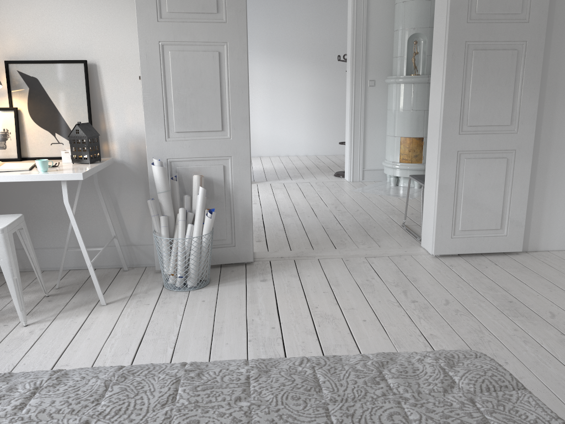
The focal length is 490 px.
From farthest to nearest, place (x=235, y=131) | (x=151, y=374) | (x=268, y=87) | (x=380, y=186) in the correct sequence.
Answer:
(x=268, y=87), (x=380, y=186), (x=235, y=131), (x=151, y=374)

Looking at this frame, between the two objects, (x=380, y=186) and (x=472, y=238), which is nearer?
(x=472, y=238)

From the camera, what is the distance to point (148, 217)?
11.1 ft

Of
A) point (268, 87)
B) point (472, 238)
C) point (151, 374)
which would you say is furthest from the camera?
point (268, 87)

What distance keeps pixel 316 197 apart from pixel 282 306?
9.62 feet

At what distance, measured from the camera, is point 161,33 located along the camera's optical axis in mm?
2972

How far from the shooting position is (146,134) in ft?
10.1

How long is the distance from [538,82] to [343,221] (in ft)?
6.45

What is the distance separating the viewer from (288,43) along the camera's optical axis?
28.6 feet

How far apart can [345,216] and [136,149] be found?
2222 mm

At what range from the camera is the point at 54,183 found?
10.7 ft

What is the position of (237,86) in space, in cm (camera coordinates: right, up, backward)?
(-29, 80, -315)

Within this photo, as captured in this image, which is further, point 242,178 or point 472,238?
point 472,238

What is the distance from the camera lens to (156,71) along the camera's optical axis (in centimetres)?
301

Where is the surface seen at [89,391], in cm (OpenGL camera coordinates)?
(-39, -36, -98)

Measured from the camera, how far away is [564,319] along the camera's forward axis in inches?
101

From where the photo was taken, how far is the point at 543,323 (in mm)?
2535

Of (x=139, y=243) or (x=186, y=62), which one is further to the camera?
(x=139, y=243)

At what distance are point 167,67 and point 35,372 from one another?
2.30 metres

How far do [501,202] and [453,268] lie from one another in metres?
0.61

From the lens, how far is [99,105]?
10.4ft

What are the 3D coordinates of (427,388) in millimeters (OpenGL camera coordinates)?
(295, -363, -996)

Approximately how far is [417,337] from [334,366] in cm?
147
